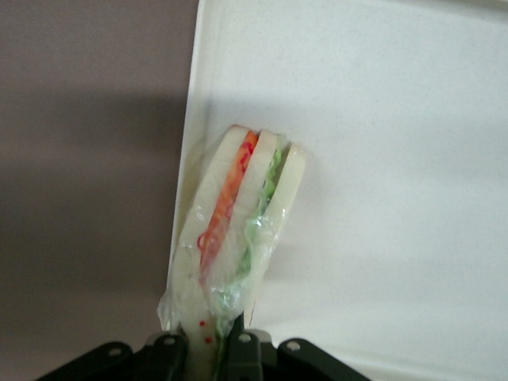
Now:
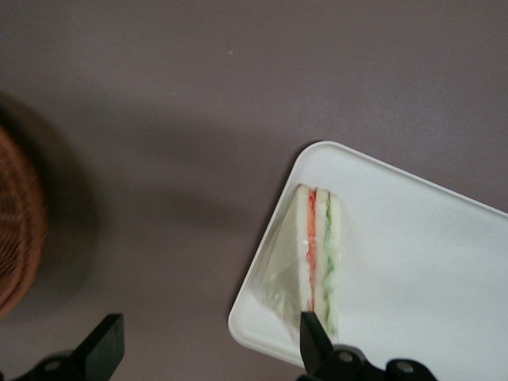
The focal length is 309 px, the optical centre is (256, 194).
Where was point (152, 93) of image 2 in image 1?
out of view
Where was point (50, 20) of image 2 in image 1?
out of view
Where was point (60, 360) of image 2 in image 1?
on the gripper
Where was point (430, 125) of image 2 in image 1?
out of view
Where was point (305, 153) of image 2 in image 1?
out of view
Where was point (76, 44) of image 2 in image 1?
out of view
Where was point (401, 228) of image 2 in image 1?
[425, 112]
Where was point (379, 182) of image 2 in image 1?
[371, 28]
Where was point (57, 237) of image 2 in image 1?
out of view
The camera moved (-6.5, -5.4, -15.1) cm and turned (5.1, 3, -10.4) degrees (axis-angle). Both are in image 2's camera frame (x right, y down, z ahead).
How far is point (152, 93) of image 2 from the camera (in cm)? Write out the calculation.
In image 1: out of view, so can't triangulate
Estimated depth ≈ 32.8 cm
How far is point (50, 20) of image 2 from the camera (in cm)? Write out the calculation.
In image 1: out of view, so can't triangulate
Estimated depth ≈ 31.6 cm
